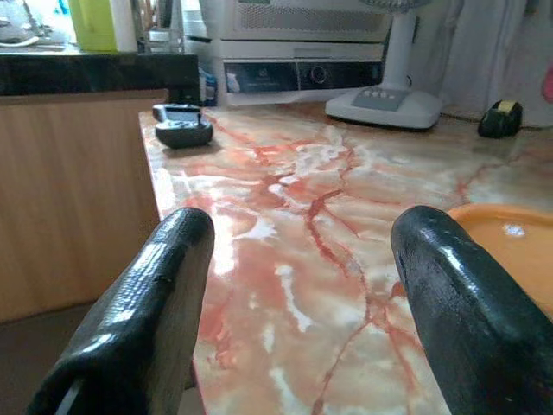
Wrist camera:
Seen from the camera, which is farther off, the spot at pixel <397, 159> or the spot at pixel <431, 270>? Reply in plain English. -> It's the spot at pixel <397, 159>.
530 millimeters — is the spot at pixel <60, 280> closer than that to the camera? -> No.
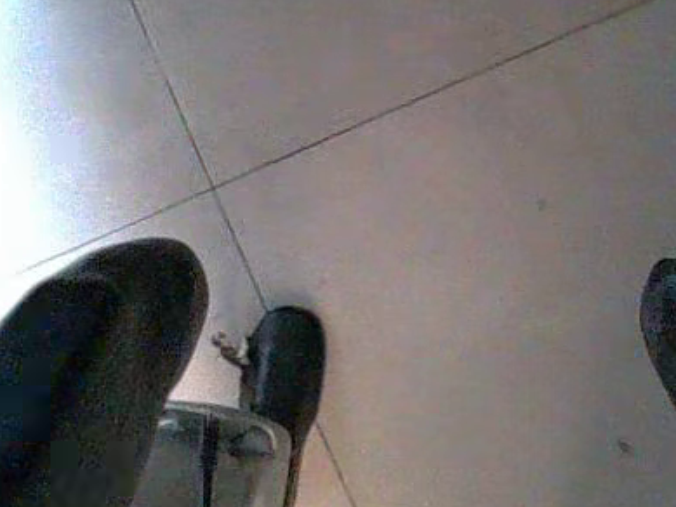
1000 millimeters — is the spot at pixel <244, 276> closer than that to the camera? -> Yes.
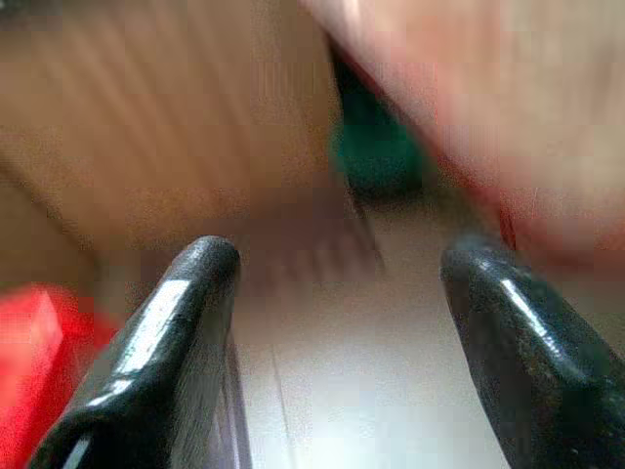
100 millimeters — is the spot at pixel <189, 299> closer than that to the camera? -> Yes.
